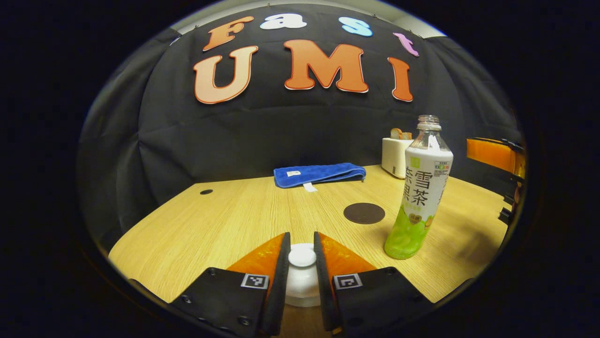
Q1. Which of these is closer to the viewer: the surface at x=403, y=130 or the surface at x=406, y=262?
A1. The surface at x=406, y=262.

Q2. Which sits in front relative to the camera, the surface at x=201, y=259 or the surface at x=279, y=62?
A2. The surface at x=201, y=259.

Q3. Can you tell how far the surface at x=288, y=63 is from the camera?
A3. 45.9 centimeters.

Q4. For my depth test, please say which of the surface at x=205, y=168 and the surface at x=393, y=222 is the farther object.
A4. The surface at x=205, y=168.

